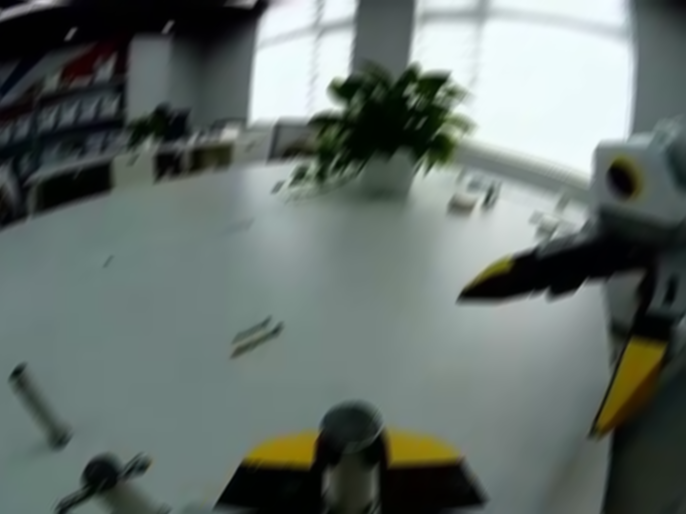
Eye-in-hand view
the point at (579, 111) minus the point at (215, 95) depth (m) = -2.83
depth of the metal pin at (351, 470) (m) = 0.09
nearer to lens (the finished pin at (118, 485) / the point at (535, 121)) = finished pin at (118, 485)
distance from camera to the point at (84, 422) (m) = 0.15
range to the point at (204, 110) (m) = 4.77
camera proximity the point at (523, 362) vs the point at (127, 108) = point at (523, 362)
